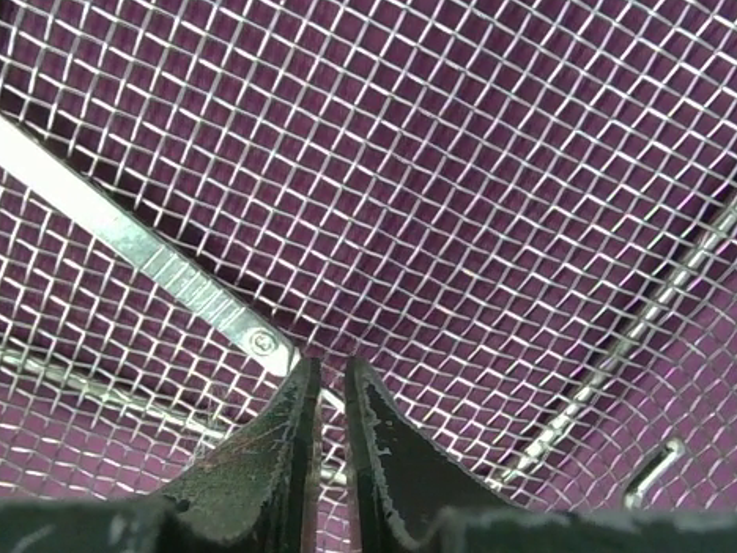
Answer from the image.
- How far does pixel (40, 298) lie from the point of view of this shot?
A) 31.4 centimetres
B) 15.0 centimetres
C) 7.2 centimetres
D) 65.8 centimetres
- B
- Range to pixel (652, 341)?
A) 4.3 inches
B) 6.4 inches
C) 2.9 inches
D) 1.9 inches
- B
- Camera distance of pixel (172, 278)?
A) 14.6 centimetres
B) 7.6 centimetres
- A
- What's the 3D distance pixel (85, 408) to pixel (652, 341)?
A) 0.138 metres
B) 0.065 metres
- A
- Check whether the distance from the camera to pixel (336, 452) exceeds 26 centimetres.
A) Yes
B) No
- B
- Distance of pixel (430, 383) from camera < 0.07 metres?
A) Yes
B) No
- B
